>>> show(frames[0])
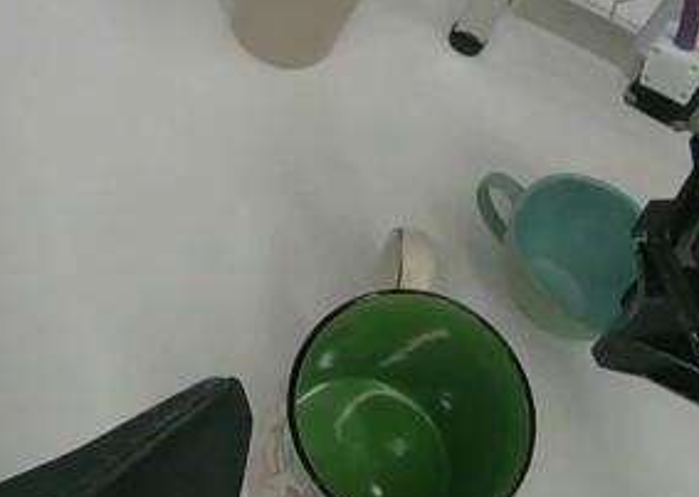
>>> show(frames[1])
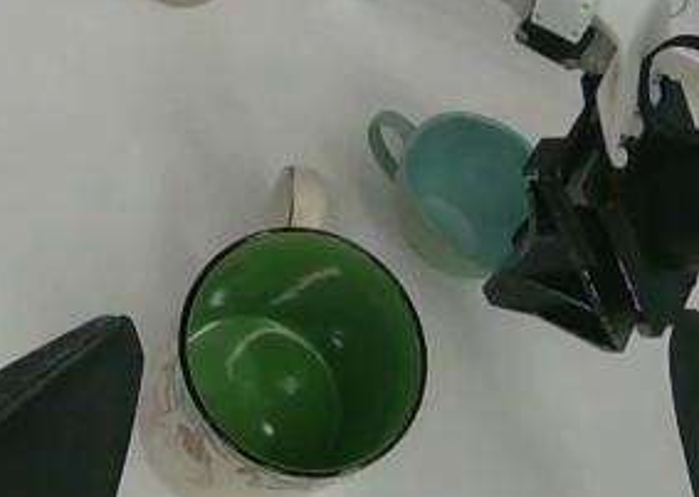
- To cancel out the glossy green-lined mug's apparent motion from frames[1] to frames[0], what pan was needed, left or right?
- right
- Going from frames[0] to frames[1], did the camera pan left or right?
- right
